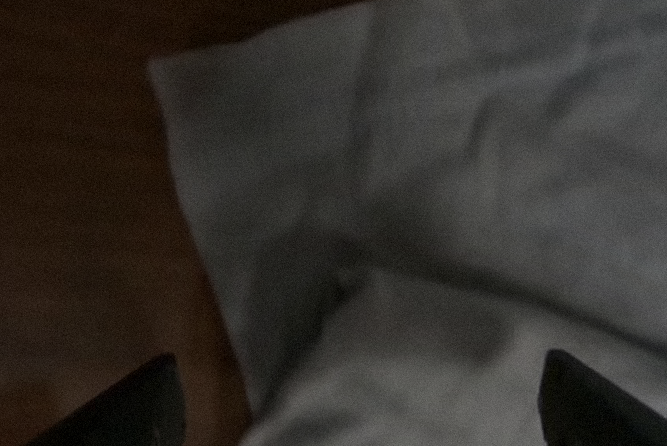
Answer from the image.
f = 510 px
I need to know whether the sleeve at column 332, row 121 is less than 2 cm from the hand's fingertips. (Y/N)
N
